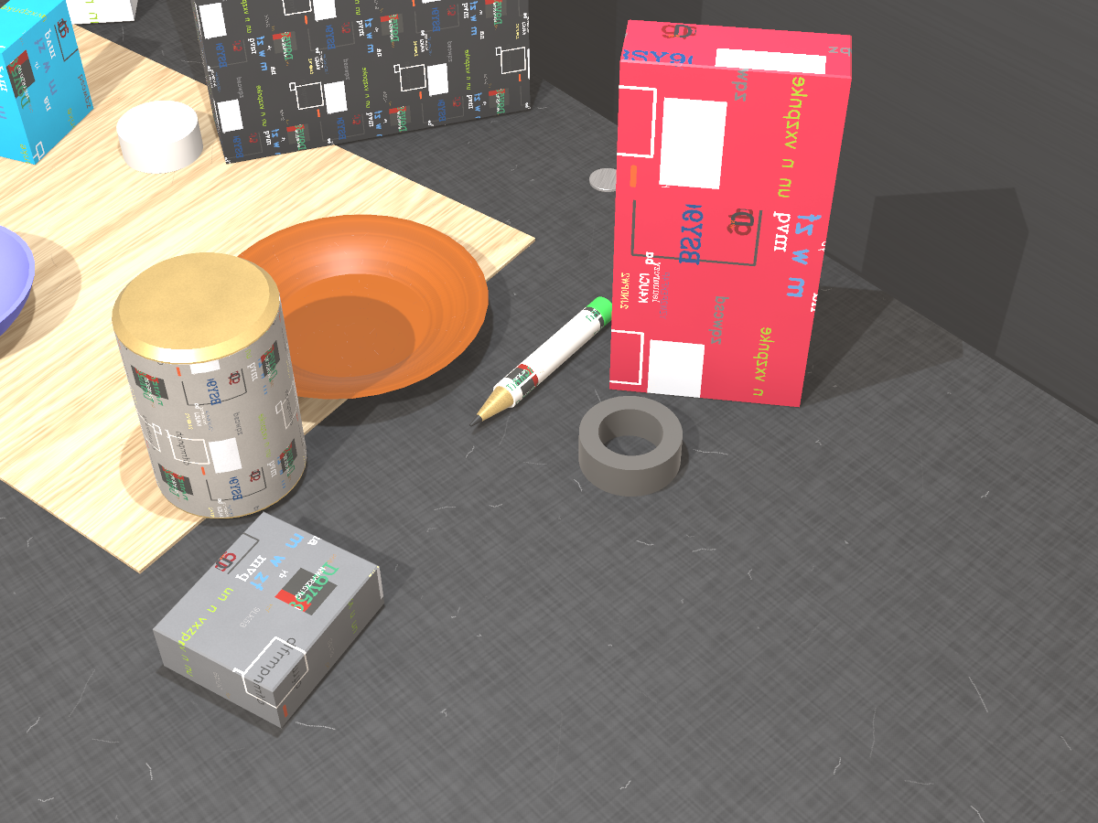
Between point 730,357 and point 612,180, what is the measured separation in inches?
7.79

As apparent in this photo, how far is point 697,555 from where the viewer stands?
2.327 ft

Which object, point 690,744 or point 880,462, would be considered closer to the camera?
point 690,744

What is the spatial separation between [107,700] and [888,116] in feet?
2.349

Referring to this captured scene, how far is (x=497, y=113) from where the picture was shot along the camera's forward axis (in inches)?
37.86

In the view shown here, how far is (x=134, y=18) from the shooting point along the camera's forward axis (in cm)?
104.5

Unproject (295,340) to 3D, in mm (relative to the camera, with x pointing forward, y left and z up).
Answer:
(808, 136, 38)

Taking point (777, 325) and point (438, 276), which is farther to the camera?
point (438, 276)

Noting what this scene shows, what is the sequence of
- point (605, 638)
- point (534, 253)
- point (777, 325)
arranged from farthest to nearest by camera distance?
point (534, 253), point (777, 325), point (605, 638)

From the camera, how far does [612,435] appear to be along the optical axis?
762mm

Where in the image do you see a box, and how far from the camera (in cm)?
(270, 618), 64.9 cm

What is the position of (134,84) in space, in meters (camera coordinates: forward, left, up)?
(0.990, 0.272, 0.215)

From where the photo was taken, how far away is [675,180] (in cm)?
68.8

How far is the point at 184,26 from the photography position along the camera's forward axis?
1.045 m

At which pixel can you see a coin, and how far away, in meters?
(604, 179), 0.914 meters

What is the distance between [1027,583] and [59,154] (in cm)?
62.3

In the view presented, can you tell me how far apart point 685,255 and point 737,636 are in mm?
181

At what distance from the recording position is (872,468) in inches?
29.45

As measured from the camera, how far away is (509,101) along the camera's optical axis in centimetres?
95.8
